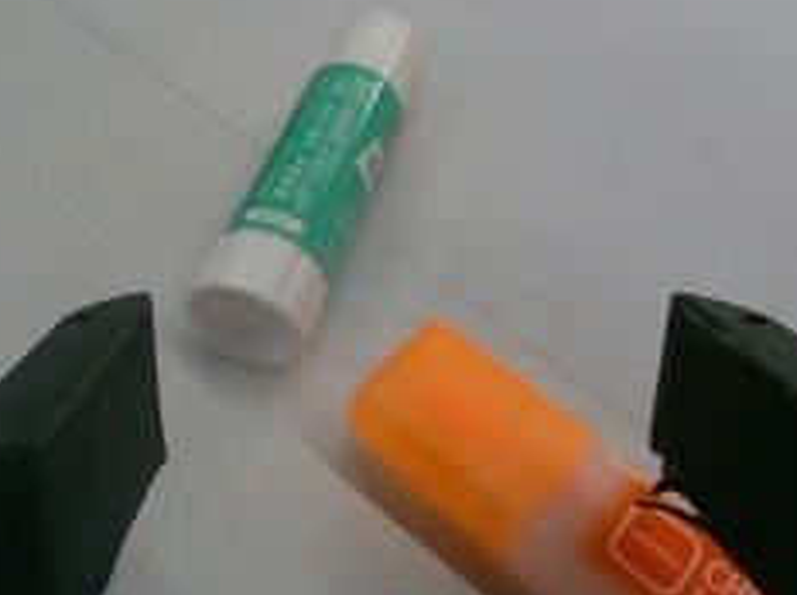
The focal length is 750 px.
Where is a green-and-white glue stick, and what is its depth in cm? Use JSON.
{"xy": [319, 182], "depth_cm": 15.3}
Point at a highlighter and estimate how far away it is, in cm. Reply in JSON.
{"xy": [504, 456], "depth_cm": 12.2}
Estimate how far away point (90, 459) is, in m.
0.075
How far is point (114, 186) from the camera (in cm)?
18.7
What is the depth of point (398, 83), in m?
0.180
